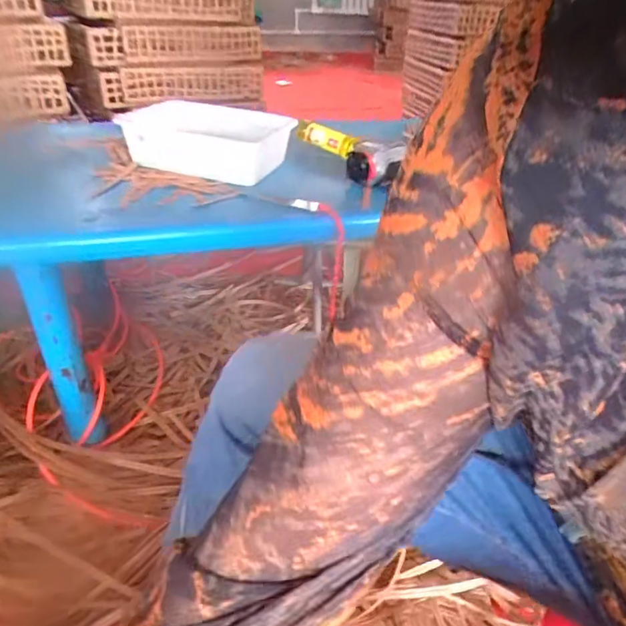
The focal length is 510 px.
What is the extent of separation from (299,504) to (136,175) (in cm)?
74.7

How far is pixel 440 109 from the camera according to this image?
0.634 ft

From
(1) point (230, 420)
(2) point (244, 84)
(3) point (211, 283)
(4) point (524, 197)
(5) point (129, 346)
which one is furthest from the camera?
(2) point (244, 84)

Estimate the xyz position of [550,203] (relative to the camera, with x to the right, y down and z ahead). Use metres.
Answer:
(0.072, -0.033, 0.155)

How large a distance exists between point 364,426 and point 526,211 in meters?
0.105

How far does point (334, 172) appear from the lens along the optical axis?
0.944 meters

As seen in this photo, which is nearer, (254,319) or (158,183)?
(158,183)

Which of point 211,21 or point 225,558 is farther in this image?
point 211,21

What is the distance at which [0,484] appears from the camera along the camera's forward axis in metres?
0.873

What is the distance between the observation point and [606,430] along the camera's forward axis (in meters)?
0.207

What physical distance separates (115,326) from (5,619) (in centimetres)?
67.2

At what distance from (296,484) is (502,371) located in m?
0.102

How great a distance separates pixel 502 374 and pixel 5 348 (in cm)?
127.6

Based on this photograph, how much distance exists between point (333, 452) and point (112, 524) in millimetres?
747

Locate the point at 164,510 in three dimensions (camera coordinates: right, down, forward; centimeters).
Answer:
(-25.3, 33.7, 86.6)

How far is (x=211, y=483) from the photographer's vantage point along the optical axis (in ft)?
1.390

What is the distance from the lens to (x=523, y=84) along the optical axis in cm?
16.0

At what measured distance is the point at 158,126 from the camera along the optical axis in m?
0.835

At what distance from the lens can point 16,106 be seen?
187.7 cm

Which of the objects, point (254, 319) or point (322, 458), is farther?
point (254, 319)

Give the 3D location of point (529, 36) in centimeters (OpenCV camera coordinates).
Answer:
(6.8, -8.6, 15.9)

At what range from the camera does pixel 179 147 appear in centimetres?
85.1

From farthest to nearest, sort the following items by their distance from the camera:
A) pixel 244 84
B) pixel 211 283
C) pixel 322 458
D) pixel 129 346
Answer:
pixel 244 84 > pixel 211 283 > pixel 129 346 > pixel 322 458
